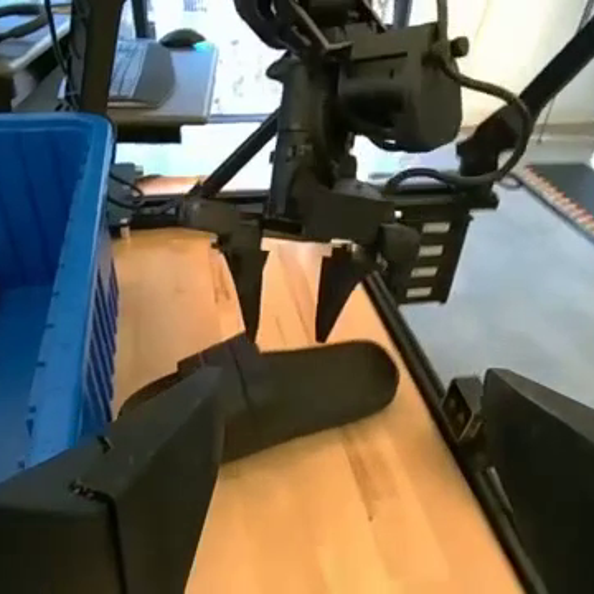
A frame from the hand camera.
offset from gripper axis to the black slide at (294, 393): left: 11 mm and down: 195 mm
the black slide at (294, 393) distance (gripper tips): 396 mm
